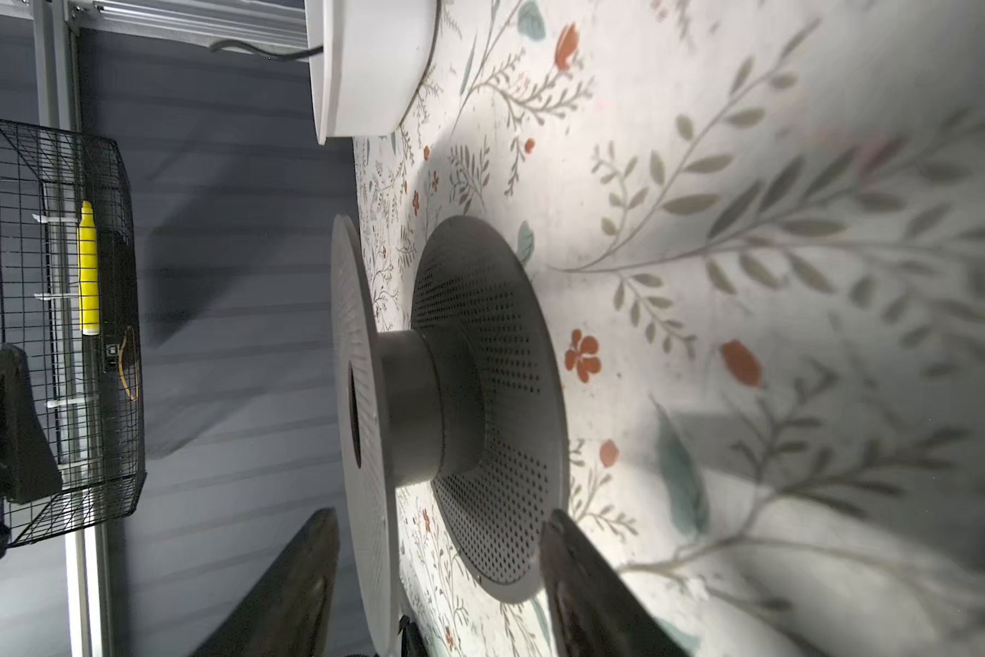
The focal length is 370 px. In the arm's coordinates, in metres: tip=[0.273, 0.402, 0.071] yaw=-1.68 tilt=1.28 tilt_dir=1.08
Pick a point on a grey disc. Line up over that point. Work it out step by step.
Grey disc: pixel (472, 295)
Going straight down, the gripper lands at: (615, 489)
Offset right in the image: about -0.092 m
Offset up in the image: about 0.052 m
Image right, in the arm's axes = (cos(yaw), sin(yaw)) = (cos(-1.68), sin(-1.68)) = (-0.109, -0.994)
Image up, in the arm's axes = (-sin(yaw), cos(yaw)) = (0.994, -0.109)
Move = offset right * image right + offset up * image up = -0.092 * (-0.109, -0.994) + 0.052 * (0.994, -0.109) = (0.062, 0.086) m
Target = tip + move = (0.273, 0.402) + (0.062, 0.086) = (0.335, 0.488) m
Length of the move = sqrt(0.062^2 + 0.086^2) = 0.106 m
Lined up to begin with (within 0.02 m)? 0.106 >= 0.02, so no
